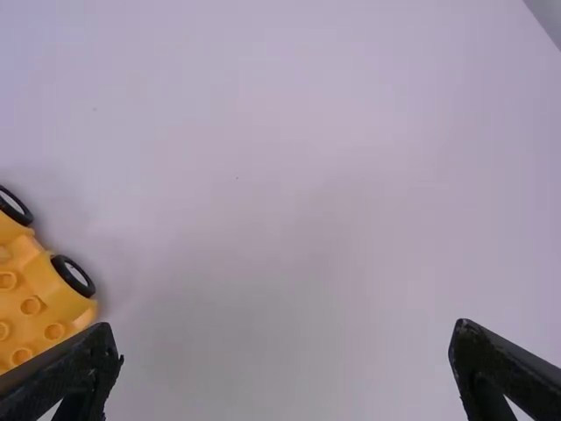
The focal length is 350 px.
1. How far do the arm's fingertips sit from the yellow car, in meters? A rough figure will do.
0.13
